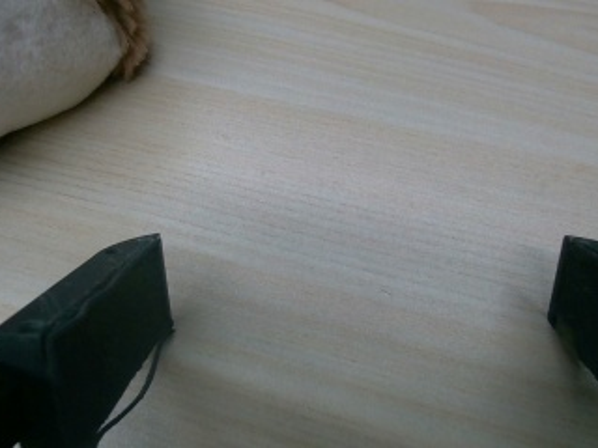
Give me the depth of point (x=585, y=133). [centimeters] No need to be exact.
12 cm
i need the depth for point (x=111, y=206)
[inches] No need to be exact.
5 in
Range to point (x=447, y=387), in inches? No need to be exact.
4 in
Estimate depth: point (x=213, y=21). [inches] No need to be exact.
6 in
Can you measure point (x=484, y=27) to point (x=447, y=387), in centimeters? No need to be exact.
13 cm
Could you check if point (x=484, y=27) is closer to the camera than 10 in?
yes
